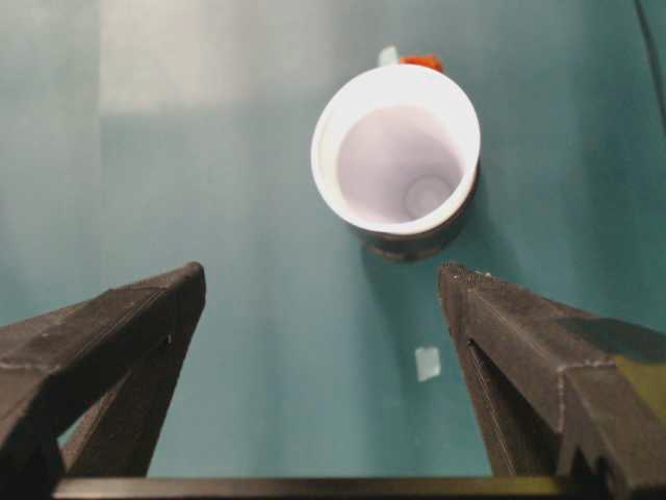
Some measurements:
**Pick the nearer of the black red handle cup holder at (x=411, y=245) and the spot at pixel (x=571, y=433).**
spot at pixel (x=571, y=433)

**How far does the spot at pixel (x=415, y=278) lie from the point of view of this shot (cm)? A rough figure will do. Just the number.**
36

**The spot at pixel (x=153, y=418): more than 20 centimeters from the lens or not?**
Nope.

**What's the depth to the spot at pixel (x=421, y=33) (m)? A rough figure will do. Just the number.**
0.40

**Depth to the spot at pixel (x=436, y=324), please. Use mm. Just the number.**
356

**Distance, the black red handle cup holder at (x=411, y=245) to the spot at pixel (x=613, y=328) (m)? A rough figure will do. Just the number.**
0.24

